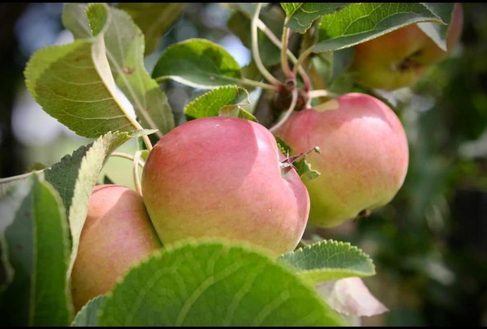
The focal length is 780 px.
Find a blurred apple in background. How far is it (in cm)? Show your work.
Position in the image: (349, 156)
Endpoints: (345, 95), (353, 217)
Span in pixels = √((353 - 345)² + (217 - 95)²) = 122 px
Real span ≈ 5.8 cm
Distance = focal length · real span / span in pixels = 780 · 5.8 / 122 = 37.1 cm
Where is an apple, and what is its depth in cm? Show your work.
Position in the image: (225, 185)
Endpoints: (146, 162), (308, 211)
Span in pixels = √((308 - 146)² + (211 - 162)²) = 169 px
Real span ≈ 6.5 cm
Distance = focal length · real span / span in pixels = 780 · 6.5 / 169 = 30.0 cm
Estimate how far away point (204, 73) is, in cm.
39.6
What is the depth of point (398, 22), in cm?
35.0
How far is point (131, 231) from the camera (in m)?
0.301
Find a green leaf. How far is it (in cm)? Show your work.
Position in the image: (214, 290)
Endpoints: (115, 288), (337, 315)
Span in pixels = √((337 - 115)² + (315 - 288)²) = 224 px
Real span ≈ 6.8 cm
Distance = focal length · real span / span in pixels = 780 · 6.8 / 224 = 23.7 cm
